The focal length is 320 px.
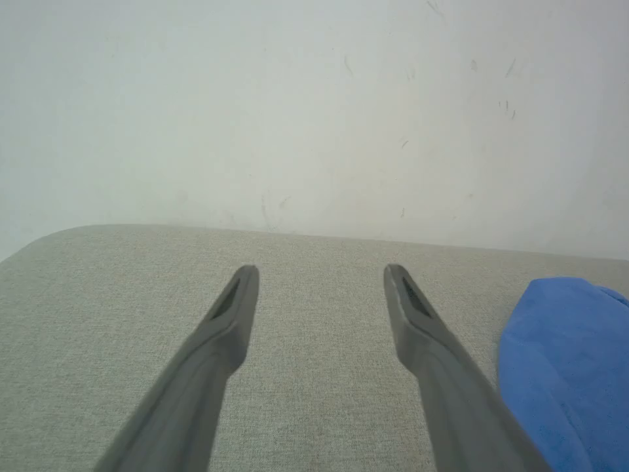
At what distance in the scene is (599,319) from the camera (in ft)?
0.818

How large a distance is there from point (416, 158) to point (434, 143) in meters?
0.038

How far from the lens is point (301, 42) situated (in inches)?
18.84

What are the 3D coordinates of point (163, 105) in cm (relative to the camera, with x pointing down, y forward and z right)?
(-20.5, 51.6, -23.7)

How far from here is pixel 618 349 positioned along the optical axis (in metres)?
0.224

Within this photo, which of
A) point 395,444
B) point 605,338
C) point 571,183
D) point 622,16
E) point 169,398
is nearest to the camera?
point 169,398

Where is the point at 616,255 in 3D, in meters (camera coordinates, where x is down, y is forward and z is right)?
(0.045, 0.687, 0.687)

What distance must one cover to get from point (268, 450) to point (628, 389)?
0.241 metres

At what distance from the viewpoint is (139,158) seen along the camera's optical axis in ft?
1.820

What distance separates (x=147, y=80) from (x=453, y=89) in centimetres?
48.2

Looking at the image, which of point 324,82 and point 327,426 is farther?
point 324,82

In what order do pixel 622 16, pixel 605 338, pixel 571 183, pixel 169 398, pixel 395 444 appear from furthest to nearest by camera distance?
pixel 571 183, pixel 622 16, pixel 605 338, pixel 395 444, pixel 169 398

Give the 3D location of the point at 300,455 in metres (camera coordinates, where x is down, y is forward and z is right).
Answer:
(0.130, 0.194, -0.008)

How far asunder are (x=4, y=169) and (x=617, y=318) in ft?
2.780

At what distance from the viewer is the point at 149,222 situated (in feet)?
2.009

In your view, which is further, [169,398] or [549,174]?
[549,174]

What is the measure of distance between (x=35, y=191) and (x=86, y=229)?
0.708 ft

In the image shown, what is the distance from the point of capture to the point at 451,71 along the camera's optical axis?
501mm

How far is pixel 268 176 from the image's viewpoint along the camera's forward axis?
57.8 centimetres

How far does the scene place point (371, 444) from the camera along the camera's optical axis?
0.202 metres

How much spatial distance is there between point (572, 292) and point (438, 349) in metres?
0.294

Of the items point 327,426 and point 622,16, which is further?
point 622,16

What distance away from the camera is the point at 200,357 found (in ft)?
0.238
